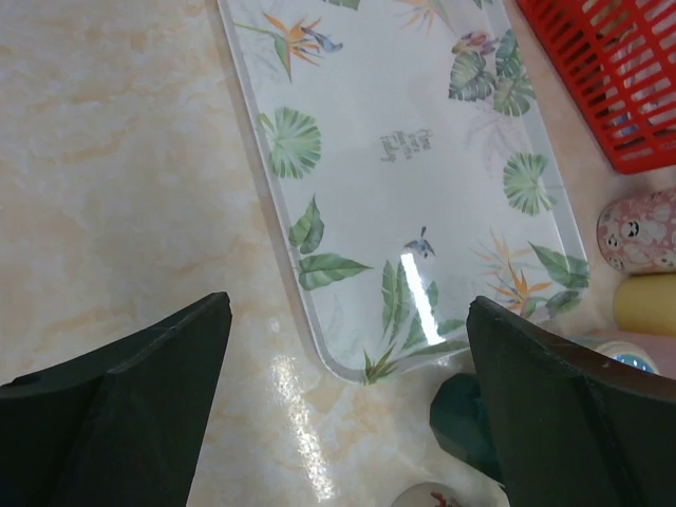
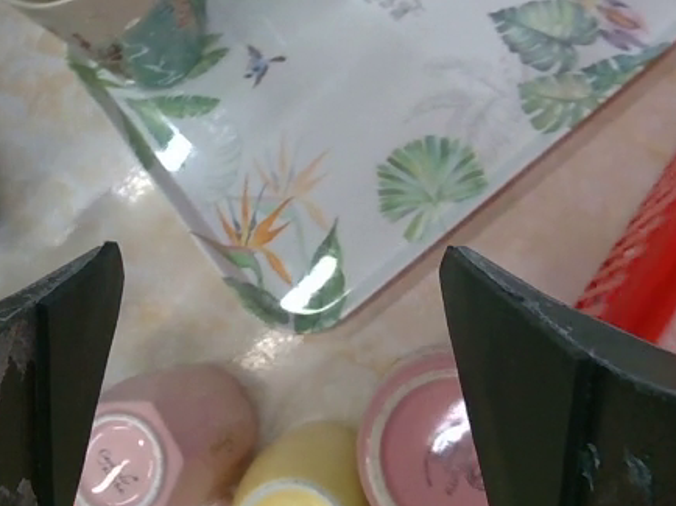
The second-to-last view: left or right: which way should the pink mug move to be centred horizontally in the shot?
Left.
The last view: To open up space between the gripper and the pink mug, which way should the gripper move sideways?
Right.
